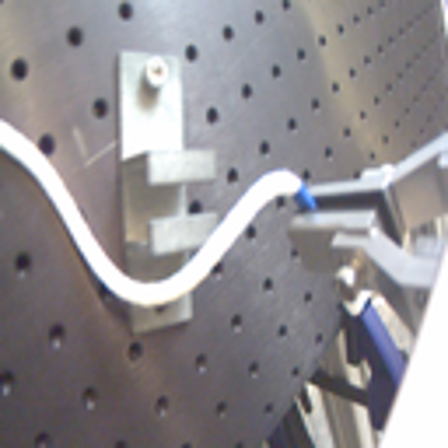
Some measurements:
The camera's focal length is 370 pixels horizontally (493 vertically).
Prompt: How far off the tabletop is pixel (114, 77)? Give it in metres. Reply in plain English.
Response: It's 0.000 m up.

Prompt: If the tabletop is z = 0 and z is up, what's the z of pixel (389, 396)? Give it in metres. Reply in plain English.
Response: Its height is 0.032 m.

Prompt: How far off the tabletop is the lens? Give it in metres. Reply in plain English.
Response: The camera is at 0.144 m.

